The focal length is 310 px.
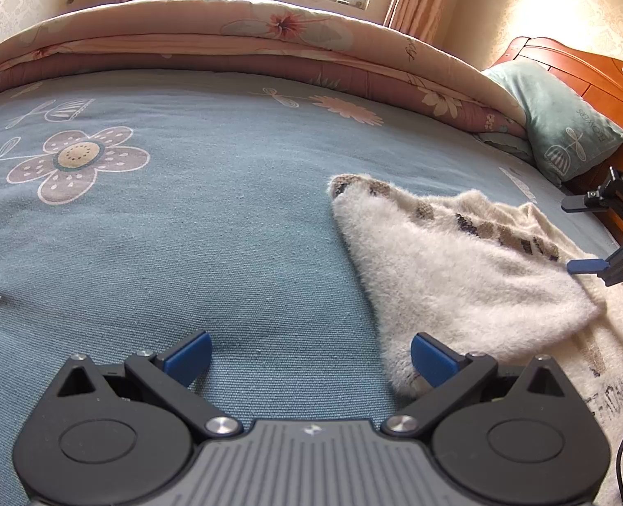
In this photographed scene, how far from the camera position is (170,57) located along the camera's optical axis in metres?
0.565

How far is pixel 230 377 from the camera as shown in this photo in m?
0.136

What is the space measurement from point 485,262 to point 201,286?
8.93 inches

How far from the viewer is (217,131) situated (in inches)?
13.28

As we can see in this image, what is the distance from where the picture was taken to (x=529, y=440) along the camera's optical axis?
44 millimetres

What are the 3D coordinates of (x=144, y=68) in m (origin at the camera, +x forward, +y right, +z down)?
(0.568, -0.407, -0.457)

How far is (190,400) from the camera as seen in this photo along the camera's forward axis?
0.223ft

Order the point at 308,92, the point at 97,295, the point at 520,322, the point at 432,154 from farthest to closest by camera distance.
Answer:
the point at 308,92 > the point at 432,154 > the point at 520,322 > the point at 97,295

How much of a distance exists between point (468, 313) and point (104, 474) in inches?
7.83

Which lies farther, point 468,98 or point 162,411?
point 468,98

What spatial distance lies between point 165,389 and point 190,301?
0.316 feet

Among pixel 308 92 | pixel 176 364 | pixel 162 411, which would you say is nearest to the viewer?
pixel 162 411

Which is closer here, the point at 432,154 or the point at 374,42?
the point at 432,154

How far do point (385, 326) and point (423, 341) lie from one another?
0.044m

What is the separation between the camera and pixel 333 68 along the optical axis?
0.659 metres

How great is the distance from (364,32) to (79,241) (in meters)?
0.749

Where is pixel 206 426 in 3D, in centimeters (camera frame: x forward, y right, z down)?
(5.9, -2.4, 3.9)

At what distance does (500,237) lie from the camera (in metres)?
0.282

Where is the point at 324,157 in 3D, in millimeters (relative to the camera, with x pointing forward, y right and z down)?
(345, 14, -111)

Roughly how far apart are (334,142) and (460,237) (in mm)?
214

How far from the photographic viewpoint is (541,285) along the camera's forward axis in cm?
24.2

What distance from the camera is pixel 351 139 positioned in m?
0.414

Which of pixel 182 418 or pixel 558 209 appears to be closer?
pixel 182 418
